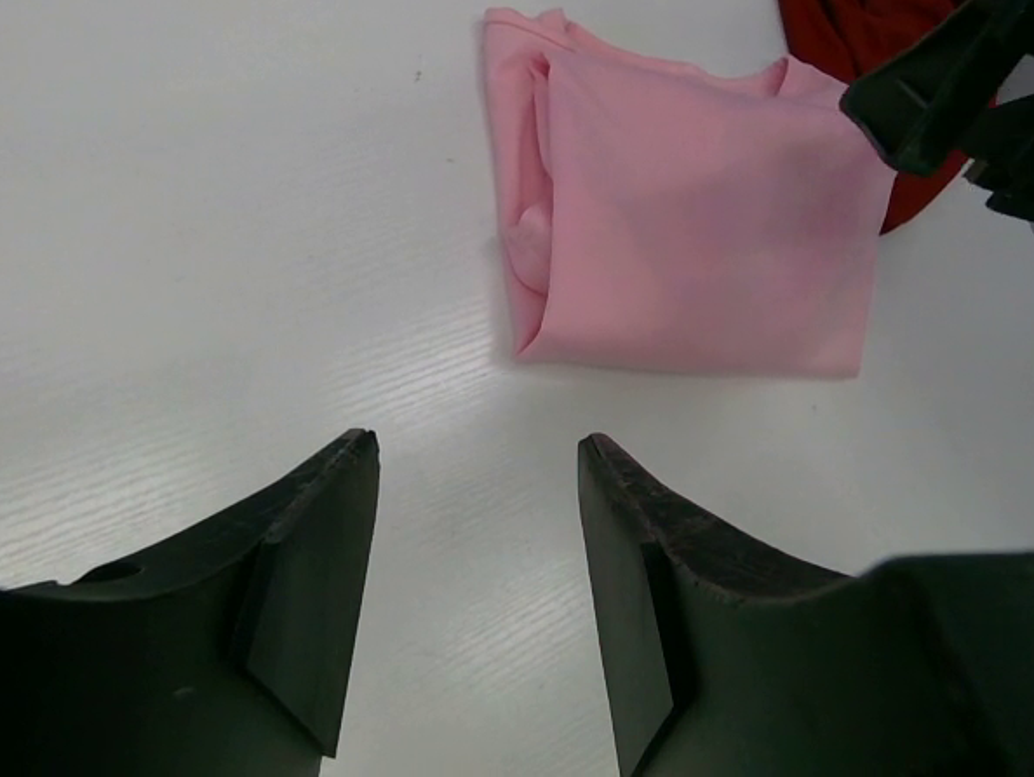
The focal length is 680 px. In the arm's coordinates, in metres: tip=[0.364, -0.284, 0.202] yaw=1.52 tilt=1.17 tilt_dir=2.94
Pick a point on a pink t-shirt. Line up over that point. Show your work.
Pink t-shirt: pixel (693, 215)
Going straight down, the gripper lands at: (355, 498)
Offset right in the image: about 0.169 m
Offset up in the image: about 0.154 m
Image right, in the arm's axes = (cos(yaw), sin(yaw)) = (cos(1.52), sin(1.52)) = (0.051, 0.999)
Image up, in the arm's axes = (-sin(yaw), cos(yaw)) = (-0.999, 0.051)
Move = offset right * image right + offset up * image up = 0.169 * (0.051, 0.999) + 0.154 * (-0.999, 0.051) = (-0.145, 0.177) m
Goal = tip + move = (0.364, -0.284) + (-0.145, 0.177) = (0.219, -0.107) m
Length of the move = sqrt((-0.145)^2 + 0.177^2) = 0.229 m
Lined up before the move (within 0.02 m)? 0.229 >= 0.02, so no
